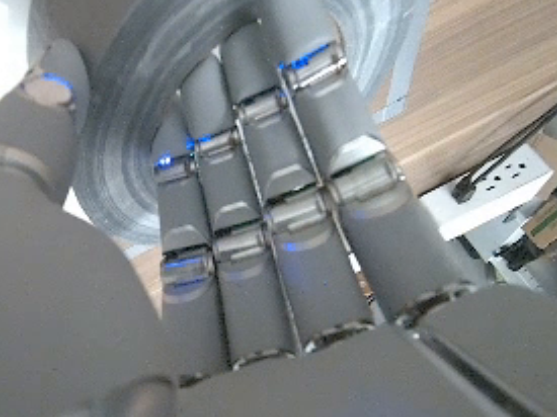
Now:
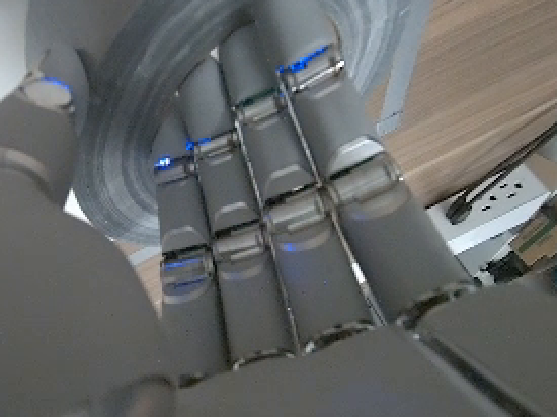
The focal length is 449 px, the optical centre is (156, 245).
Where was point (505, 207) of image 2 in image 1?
[508, 187]
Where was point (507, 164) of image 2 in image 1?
[510, 145]
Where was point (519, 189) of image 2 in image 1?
[523, 169]
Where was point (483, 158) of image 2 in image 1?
[486, 140]
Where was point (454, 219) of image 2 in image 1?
[460, 199]
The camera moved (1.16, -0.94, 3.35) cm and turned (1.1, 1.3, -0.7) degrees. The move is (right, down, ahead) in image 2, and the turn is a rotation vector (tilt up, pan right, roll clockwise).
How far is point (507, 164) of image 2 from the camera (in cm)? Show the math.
Same point in image 1: (510, 145)
Lens distortion: small, but non-square pixels can throw off triangulation
Depth by eye ≈ 46.7 cm
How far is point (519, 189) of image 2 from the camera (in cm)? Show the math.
Same point in image 1: (523, 169)
Lens distortion: small, but non-square pixels can throw off triangulation
Depth by eye ≈ 50.5 cm
